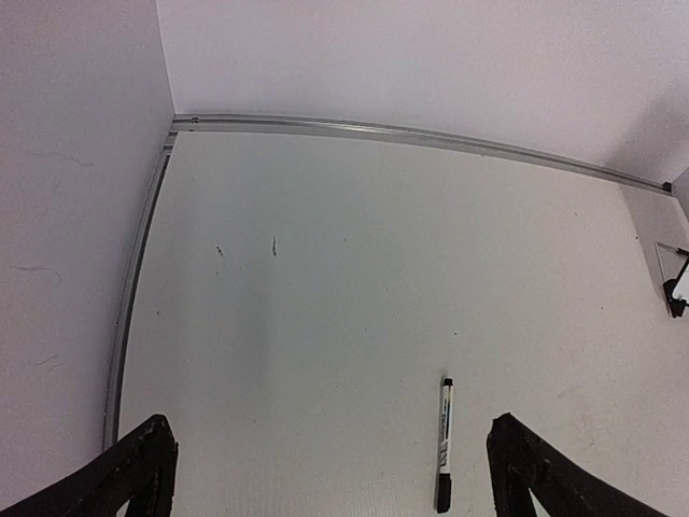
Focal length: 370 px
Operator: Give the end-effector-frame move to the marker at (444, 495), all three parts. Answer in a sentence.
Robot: Move 4.2 in to the right, 10.3 in down and 4.1 in forward.
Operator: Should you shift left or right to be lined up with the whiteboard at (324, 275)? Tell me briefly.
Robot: That's left.
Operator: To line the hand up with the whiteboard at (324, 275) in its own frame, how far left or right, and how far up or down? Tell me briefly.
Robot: Shift 0.5 in to the left and 4.4 in down.
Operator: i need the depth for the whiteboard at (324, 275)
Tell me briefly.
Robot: The depth is 16.1 in.
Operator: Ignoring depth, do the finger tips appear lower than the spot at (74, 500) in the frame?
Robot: No.
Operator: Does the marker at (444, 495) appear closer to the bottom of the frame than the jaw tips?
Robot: Yes.
